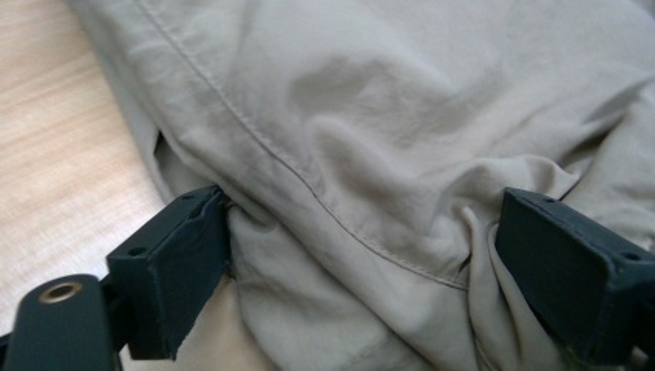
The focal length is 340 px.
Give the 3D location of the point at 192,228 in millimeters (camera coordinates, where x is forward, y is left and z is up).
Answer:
(73, 29, -9)

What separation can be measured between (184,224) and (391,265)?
0.053 metres

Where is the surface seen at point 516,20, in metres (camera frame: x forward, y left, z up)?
(0.154, -0.088, 0.076)

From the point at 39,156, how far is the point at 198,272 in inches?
3.07

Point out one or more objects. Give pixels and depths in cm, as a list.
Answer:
- garment [371,116]: 10.8 cm

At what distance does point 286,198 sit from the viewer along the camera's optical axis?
3.55 inches

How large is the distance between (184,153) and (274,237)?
36 mm

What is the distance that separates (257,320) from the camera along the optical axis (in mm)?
83

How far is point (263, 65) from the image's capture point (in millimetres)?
102

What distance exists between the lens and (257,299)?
0.086 metres

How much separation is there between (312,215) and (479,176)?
51 millimetres

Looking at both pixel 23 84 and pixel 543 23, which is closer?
pixel 23 84

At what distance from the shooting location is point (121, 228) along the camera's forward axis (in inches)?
3.97

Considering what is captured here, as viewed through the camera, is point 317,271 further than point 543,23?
No

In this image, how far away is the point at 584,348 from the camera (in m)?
0.065

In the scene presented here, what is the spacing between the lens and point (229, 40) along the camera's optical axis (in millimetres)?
108

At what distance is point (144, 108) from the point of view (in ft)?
0.340

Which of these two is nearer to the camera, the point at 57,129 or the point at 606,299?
the point at 606,299
